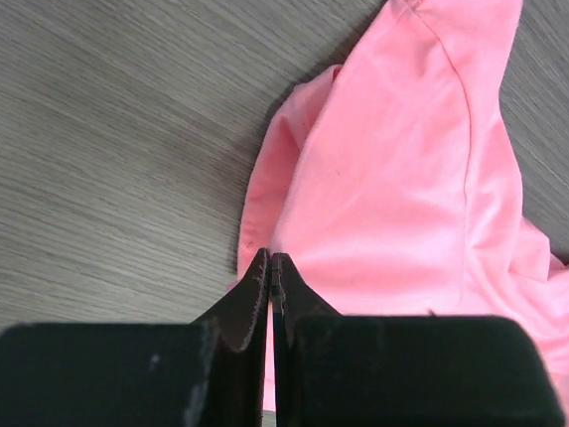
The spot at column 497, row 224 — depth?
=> ~27.0 cm
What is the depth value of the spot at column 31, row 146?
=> ~16.9 cm
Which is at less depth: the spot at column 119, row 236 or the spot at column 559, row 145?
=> the spot at column 119, row 236
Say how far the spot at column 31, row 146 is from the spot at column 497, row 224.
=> ~28.1 cm
